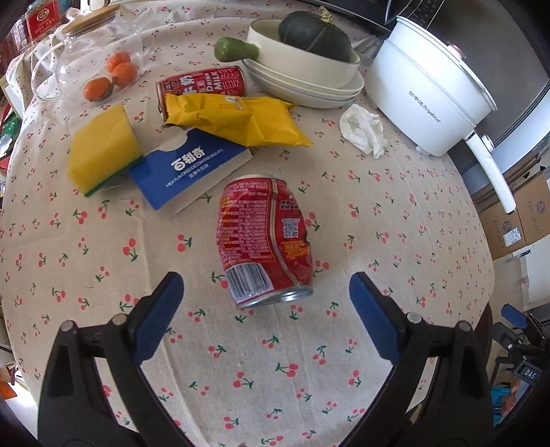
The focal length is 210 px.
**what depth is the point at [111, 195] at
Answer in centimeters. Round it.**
Somewhere near 15 cm.

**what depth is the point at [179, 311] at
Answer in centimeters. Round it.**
Estimated at 13 cm.

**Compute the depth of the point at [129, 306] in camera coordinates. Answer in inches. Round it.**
Somewhere near 5 in.

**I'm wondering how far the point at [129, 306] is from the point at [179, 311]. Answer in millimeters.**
Roughly 40 mm.

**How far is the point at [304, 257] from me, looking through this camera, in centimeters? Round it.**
Around 14 cm.

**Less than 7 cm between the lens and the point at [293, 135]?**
no

